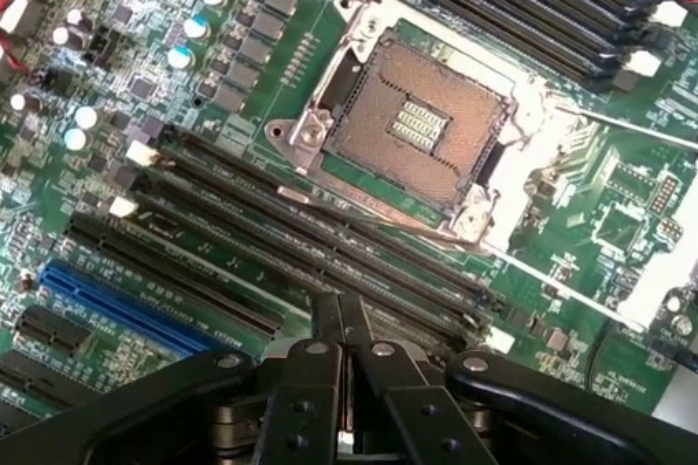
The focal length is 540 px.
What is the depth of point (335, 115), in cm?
20.7
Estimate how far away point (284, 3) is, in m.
0.200
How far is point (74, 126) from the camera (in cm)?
20.8
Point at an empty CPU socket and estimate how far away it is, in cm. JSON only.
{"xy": [416, 118], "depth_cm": 21.0}
